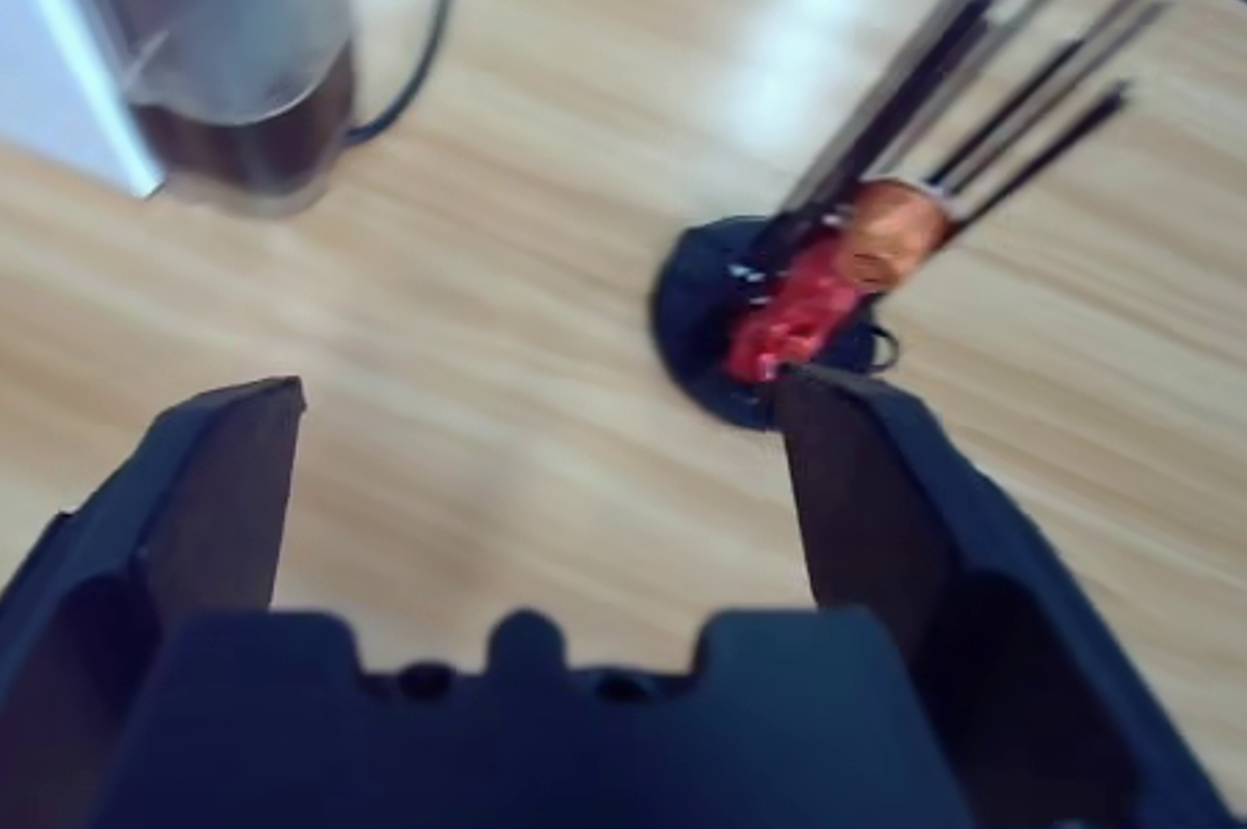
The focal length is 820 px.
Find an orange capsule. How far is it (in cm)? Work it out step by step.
Position in the image: (897, 227)
Edges: (866, 291), (914, 182)
Size in the image = √((914 - 866)² + (291 - 182)²) = 119 px
Physical size ≈ 3.7 cm
Depth = focal length · physical size / size in the image = 820 · 3.7 / 119 = 25.5 cm
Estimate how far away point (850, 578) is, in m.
0.104
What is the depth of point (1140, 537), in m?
0.393
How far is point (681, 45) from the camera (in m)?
0.446
